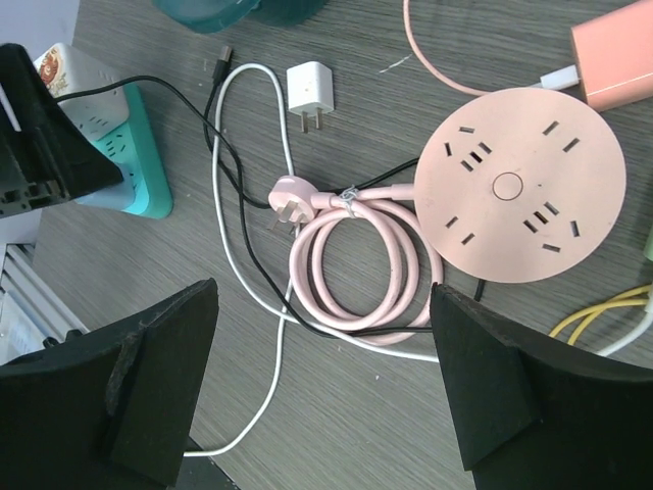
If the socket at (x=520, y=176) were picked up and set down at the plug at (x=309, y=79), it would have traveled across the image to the left.
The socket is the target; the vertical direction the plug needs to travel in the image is down.
